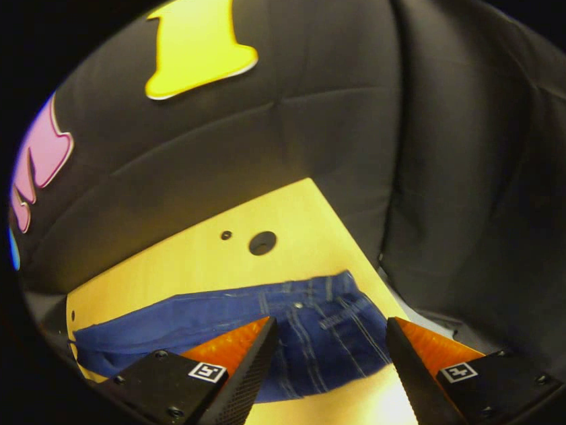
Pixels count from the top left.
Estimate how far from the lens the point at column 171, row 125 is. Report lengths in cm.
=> 28.3 centimetres
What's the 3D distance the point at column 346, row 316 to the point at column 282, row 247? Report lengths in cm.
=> 17.7 centimetres
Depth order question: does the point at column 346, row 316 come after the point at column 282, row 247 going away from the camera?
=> No
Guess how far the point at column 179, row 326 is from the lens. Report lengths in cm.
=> 28.1 centimetres
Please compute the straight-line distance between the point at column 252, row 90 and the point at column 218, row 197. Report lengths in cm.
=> 25.0 centimetres
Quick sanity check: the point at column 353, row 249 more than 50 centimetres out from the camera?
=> No
